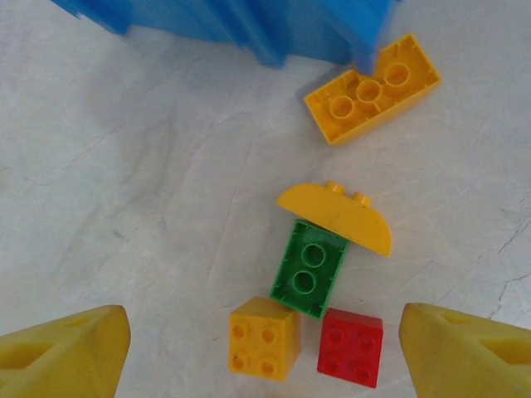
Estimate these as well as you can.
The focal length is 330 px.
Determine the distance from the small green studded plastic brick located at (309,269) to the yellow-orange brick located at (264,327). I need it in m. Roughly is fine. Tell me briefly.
Estimated: 0.04 m.

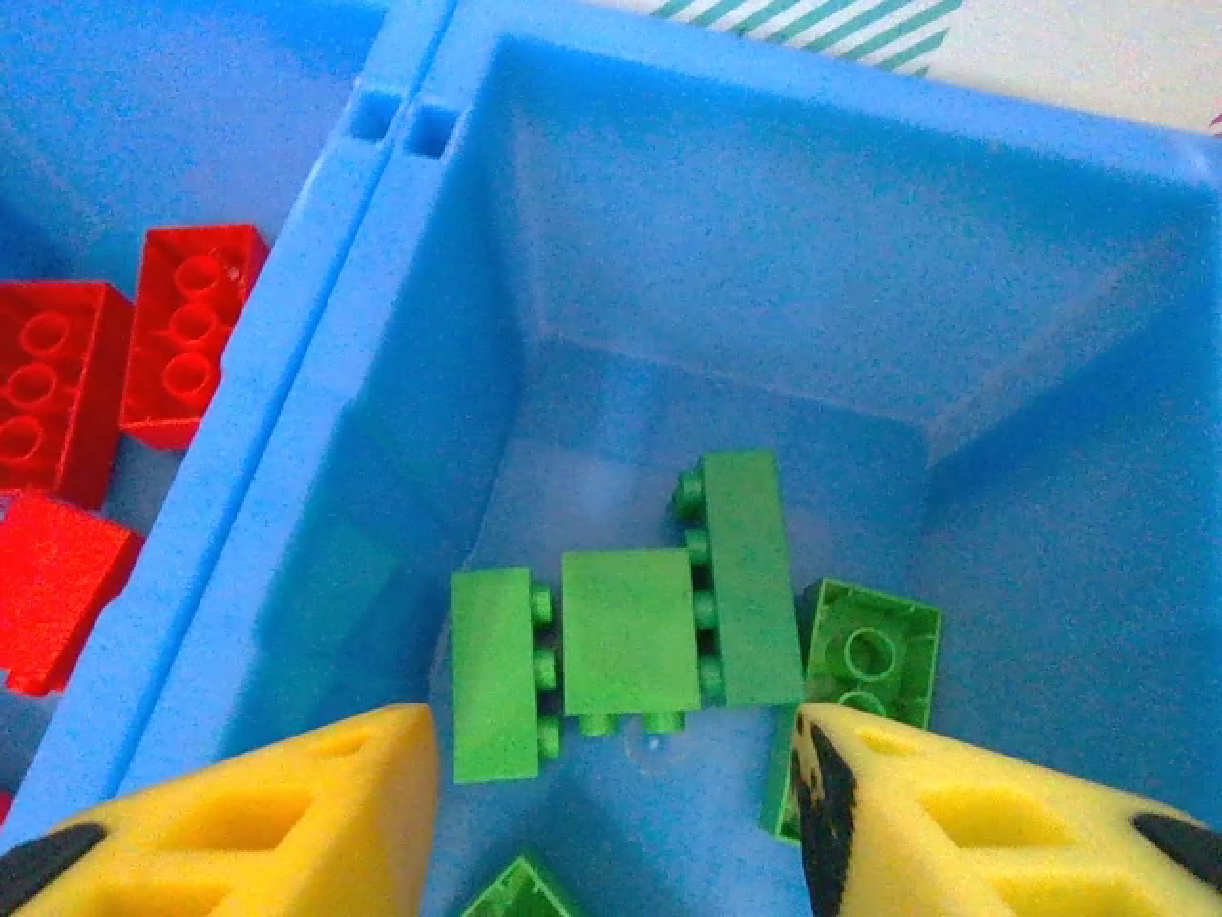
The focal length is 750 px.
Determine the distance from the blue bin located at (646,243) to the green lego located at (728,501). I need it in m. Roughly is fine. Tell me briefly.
Estimated: 0.07 m.

